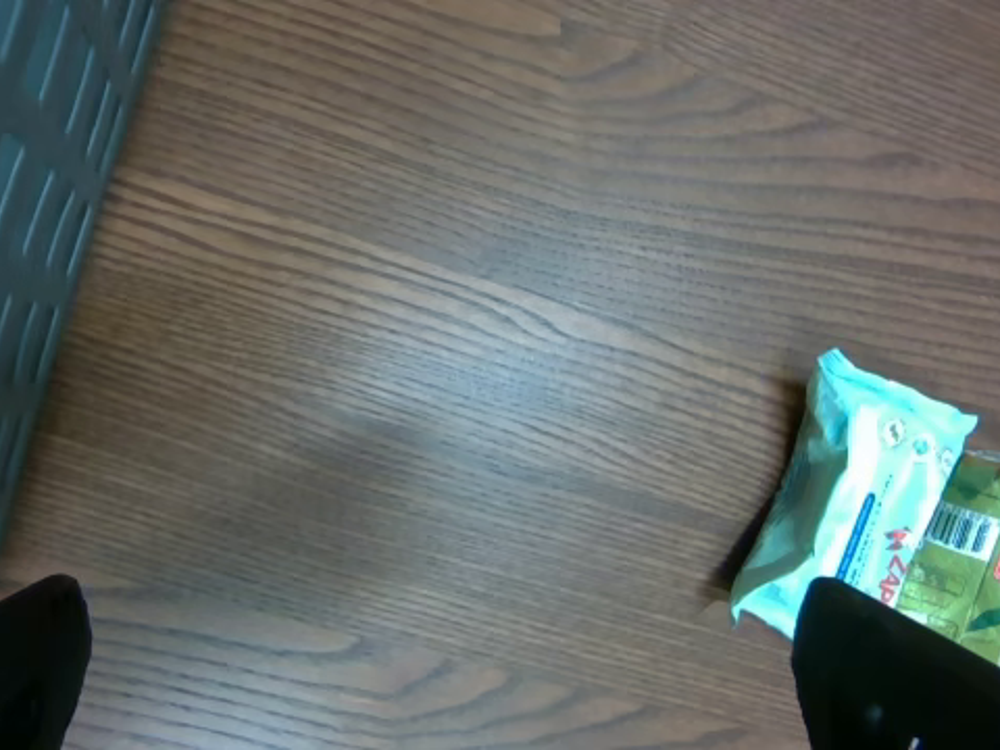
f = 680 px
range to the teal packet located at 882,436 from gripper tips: 27cm
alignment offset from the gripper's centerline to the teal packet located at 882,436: right 19cm, down 7cm
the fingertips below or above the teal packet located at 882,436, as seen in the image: below
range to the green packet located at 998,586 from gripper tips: 32cm
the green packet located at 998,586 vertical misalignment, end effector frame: down 14cm
